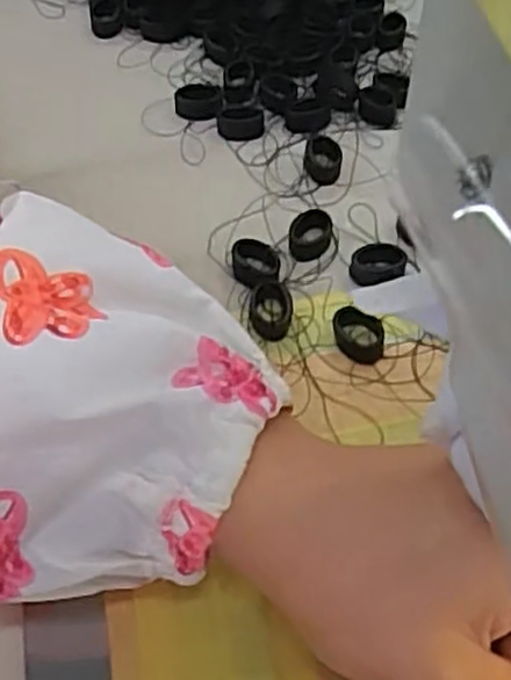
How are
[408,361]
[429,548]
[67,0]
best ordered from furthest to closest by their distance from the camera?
1. [67,0]
2. [408,361]
3. [429,548]

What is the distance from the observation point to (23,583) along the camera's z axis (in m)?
0.217

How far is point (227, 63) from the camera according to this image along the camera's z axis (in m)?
0.378

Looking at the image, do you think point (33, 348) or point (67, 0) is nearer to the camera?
point (33, 348)

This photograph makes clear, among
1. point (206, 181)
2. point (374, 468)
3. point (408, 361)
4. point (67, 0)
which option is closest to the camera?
point (374, 468)

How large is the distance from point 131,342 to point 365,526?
0.076 meters

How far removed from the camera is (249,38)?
0.380 metres

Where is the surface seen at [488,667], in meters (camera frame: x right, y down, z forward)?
(0.057, 0.080, 0.206)

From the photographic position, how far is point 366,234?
331 millimetres

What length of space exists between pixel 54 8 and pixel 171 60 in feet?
0.237

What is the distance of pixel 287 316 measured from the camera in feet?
0.955

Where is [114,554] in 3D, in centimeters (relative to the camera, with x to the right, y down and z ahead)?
(-3.5, 5.3, 21.7)

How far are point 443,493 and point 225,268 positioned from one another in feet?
0.452

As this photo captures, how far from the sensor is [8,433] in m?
0.202

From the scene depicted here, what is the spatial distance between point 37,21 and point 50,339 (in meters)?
0.256

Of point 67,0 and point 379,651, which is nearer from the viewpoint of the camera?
point 379,651

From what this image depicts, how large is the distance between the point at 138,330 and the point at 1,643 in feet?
0.318

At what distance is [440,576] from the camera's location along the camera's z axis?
0.194m

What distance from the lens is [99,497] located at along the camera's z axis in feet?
0.685

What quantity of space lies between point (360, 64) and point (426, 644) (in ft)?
0.894

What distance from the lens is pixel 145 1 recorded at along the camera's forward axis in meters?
0.397

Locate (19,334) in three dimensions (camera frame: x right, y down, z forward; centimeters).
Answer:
(-5.8, -0.2, 20.9)
